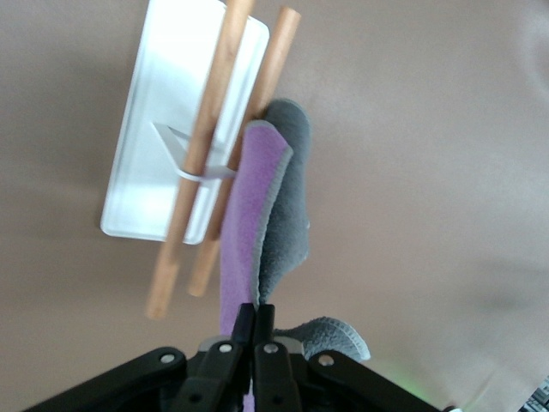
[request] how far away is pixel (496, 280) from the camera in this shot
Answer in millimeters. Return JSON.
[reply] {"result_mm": 769}
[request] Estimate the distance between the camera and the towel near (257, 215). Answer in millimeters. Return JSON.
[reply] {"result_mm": 181}
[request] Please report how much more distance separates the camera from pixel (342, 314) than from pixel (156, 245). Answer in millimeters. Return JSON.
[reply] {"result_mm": 203}
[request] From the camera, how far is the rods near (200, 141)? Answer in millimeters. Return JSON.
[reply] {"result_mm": 213}
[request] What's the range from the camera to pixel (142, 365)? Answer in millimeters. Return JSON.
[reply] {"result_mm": 108}
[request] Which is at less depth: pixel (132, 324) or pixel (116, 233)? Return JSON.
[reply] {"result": "pixel (116, 233)"}
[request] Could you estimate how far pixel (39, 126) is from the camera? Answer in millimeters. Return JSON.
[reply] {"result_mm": 277}
